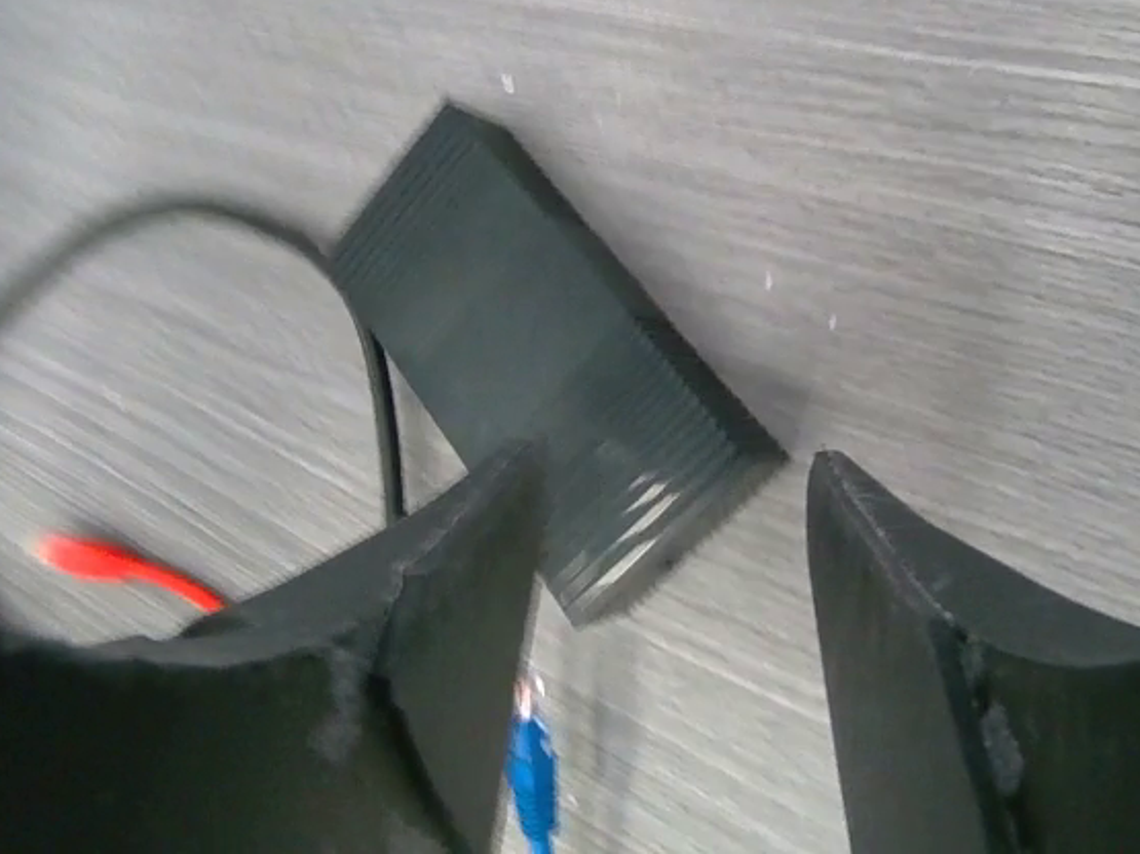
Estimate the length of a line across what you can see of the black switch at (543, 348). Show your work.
Physical span ≈ 6.8 cm
Edge pixels: (445, 433), (629, 275)
Apparent span = √((629 − 445)² + (433 − 275)²) = 243 px
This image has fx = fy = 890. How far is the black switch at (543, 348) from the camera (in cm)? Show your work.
Depth = focal length × physical span ÷ apparent span = 890 × 6.8 ÷ 243 = 24.9 cm
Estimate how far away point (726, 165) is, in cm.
24.7
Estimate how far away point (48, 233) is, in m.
0.37
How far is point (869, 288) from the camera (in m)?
0.23
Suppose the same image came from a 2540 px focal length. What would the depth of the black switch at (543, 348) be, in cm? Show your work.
Depth = focal length × physical span ÷ apparent span = 2540 × 6.8 ÷ 243 = 71.1 cm
